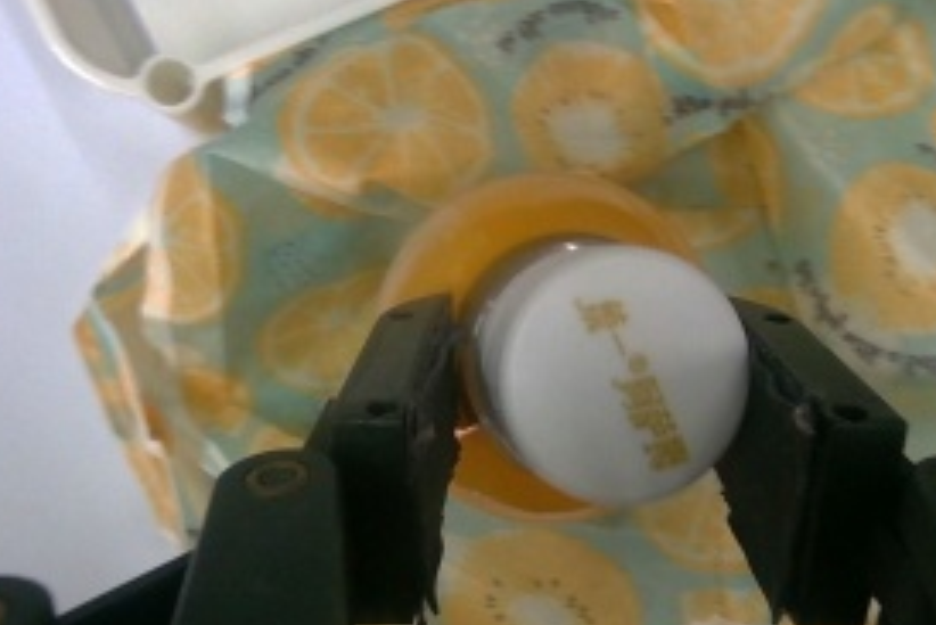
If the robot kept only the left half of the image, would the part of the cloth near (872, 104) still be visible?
No.

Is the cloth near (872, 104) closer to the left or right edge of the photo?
Right.

